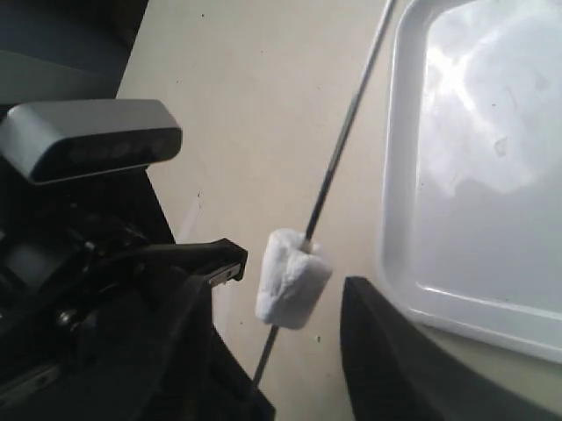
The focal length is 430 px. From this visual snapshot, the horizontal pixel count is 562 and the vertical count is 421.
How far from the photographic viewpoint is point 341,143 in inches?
12.36

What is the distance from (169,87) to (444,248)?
0.467 metres

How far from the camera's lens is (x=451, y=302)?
226 millimetres

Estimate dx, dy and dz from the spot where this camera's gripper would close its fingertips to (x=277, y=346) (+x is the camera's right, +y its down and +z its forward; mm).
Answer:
(-2, 89, 219)

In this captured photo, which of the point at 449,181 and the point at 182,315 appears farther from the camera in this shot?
the point at 449,181

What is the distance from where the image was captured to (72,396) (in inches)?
2.49

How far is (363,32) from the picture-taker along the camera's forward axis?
12.22 inches

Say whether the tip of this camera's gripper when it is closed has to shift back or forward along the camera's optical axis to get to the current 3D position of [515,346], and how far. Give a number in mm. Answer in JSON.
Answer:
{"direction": "forward", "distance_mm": 69}

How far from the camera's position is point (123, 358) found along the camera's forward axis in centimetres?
7.6

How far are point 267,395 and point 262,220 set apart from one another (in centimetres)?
13.9

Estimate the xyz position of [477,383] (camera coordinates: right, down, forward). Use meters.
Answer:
(0.032, 0.031, 0.071)

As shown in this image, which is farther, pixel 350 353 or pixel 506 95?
pixel 506 95

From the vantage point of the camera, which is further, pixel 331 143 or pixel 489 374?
pixel 331 143

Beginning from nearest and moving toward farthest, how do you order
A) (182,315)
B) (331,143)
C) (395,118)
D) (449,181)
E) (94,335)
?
1. (182,315)
2. (94,335)
3. (449,181)
4. (395,118)
5. (331,143)

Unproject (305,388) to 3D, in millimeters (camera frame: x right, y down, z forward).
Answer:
(18, 139, 309)

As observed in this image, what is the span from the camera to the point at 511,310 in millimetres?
204

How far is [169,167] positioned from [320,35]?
0.292 m

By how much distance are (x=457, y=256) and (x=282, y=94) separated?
214 mm

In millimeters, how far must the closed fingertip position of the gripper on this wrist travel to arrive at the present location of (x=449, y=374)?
55

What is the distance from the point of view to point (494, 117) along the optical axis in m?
0.226

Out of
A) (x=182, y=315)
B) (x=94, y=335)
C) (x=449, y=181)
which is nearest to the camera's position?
(x=182, y=315)

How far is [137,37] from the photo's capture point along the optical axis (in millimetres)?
751

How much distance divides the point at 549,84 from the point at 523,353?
0.123m

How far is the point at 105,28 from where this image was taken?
170.3 centimetres

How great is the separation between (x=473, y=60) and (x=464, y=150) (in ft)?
0.165

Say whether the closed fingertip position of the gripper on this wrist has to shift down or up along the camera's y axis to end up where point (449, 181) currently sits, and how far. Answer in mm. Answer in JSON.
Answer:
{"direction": "up", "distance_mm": 38}

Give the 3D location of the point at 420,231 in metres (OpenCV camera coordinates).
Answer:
(0.081, 0.023, 0.251)
